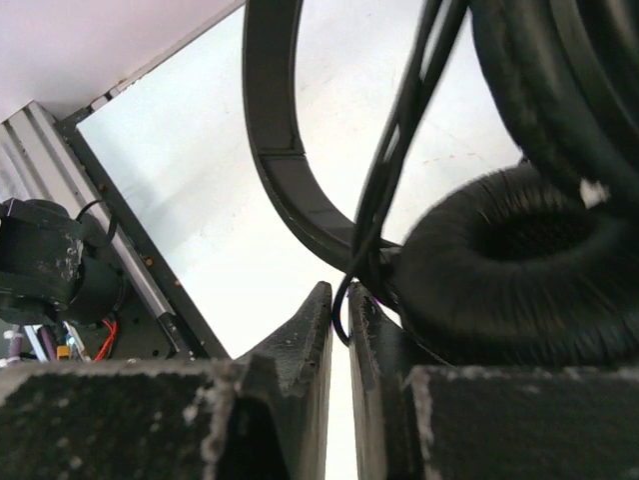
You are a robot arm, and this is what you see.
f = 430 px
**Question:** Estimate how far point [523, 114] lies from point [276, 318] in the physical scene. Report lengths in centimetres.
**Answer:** 35.2 cm

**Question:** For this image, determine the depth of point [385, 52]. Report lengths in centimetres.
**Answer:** 49.6 cm

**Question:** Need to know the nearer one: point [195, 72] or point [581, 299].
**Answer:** Point [581, 299]

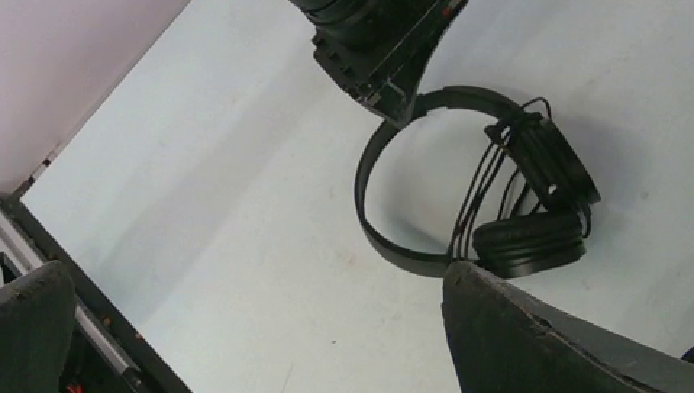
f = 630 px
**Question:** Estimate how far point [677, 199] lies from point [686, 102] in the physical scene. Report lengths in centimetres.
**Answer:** 7.9 cm

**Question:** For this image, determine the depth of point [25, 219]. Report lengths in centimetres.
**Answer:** 69.0 cm

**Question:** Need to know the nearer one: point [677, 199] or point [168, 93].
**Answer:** Point [677, 199]

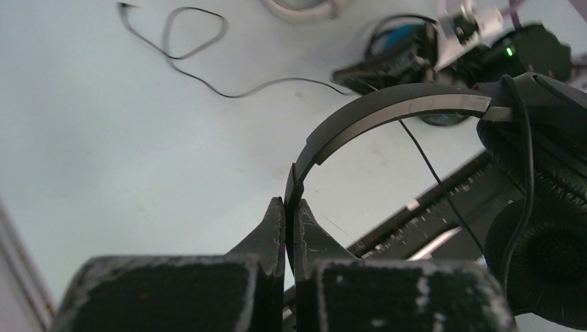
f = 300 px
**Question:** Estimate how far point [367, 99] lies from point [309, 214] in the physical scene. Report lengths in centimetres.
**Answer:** 5.1 cm

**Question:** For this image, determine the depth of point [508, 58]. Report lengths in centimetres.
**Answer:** 30.3 cm

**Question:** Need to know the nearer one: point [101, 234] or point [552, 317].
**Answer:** Point [552, 317]

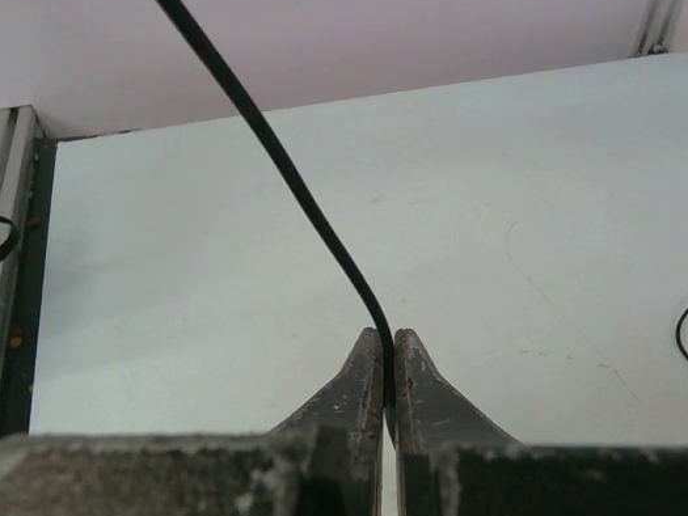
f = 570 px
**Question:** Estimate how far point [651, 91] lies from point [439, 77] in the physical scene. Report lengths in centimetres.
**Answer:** 23.5 cm

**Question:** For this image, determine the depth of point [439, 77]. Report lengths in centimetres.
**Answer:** 66.8 cm

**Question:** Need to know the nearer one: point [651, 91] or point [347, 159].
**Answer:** Point [347, 159]

